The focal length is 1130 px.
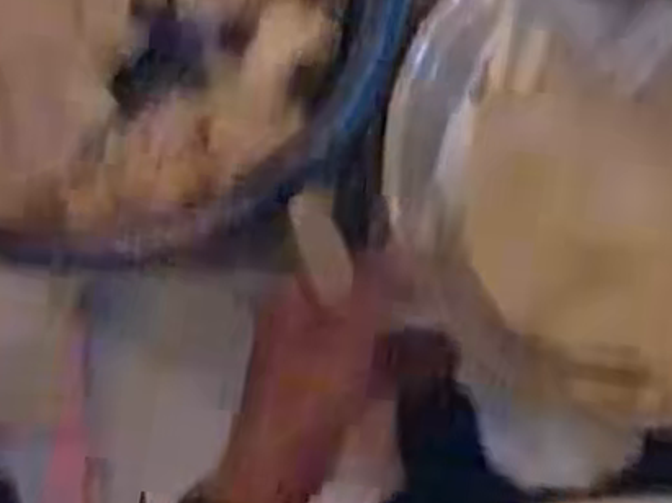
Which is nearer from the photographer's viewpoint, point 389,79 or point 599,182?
point 389,79

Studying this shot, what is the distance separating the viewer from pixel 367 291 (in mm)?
557

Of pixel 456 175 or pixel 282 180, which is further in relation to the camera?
pixel 456 175

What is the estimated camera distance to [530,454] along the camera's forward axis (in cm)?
60.3

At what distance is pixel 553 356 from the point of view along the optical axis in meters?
0.608

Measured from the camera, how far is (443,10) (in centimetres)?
56.0

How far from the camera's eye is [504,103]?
0.640 meters

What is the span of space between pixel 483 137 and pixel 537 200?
0.047 m

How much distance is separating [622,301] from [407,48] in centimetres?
18.3

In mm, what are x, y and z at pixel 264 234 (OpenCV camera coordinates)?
(-36, -8, 567)

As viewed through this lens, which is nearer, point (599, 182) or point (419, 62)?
point (419, 62)

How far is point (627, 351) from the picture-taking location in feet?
1.979

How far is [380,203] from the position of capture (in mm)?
560

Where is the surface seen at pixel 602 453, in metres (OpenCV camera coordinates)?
(0.144, 0.109, 0.599)

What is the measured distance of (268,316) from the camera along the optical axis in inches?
21.84

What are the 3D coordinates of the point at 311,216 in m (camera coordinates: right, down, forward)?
(-0.012, -0.017, 0.563)

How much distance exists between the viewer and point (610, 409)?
0.600m

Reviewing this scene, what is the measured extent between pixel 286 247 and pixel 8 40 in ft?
0.581

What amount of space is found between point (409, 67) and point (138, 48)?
142 millimetres

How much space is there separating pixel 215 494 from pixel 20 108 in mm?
229

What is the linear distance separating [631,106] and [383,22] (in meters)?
0.152
